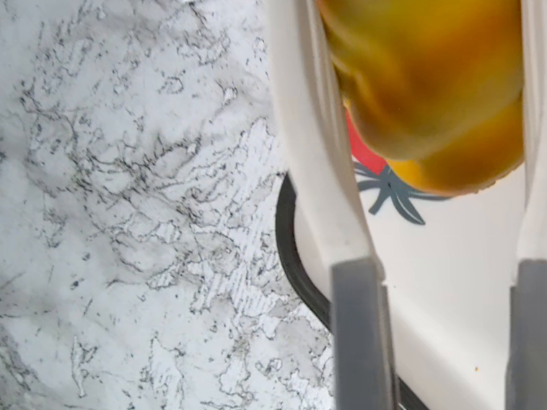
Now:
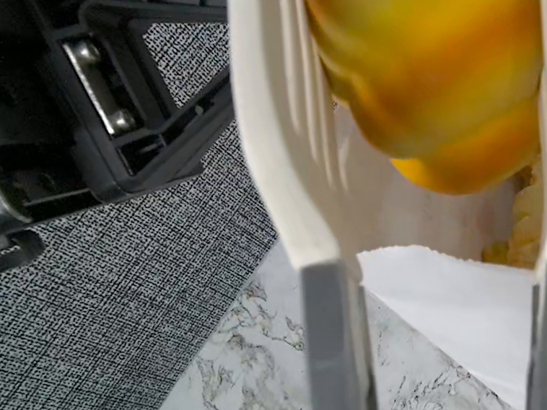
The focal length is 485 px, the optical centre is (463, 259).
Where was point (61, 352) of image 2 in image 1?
out of view
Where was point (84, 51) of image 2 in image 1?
out of view
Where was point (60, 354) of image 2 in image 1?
out of view
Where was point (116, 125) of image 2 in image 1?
out of view
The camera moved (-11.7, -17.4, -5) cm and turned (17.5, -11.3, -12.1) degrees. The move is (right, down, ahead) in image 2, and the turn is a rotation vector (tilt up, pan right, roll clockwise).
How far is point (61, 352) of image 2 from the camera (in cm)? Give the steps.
Same point in image 1: out of view, so can't triangulate
Depth by eye ≈ 50.4 cm
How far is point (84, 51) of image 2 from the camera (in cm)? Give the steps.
Same point in image 1: out of view, so can't triangulate
Depth by eye ≈ 14.8 cm
